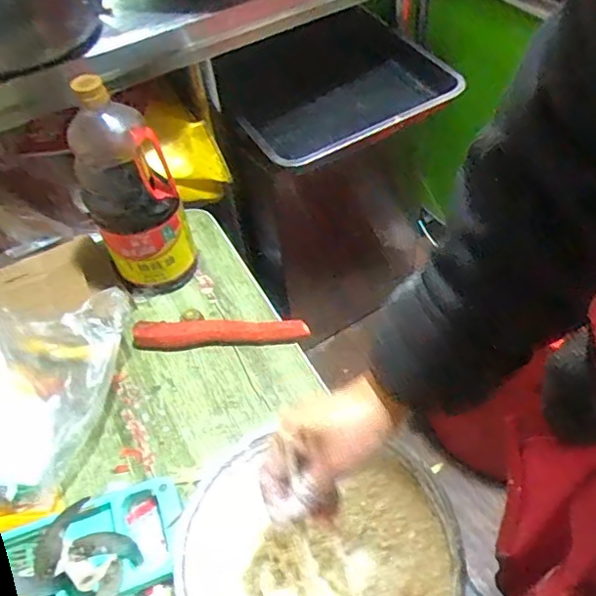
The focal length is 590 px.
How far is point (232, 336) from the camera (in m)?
0.770
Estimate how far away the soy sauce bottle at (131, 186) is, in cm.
78.8
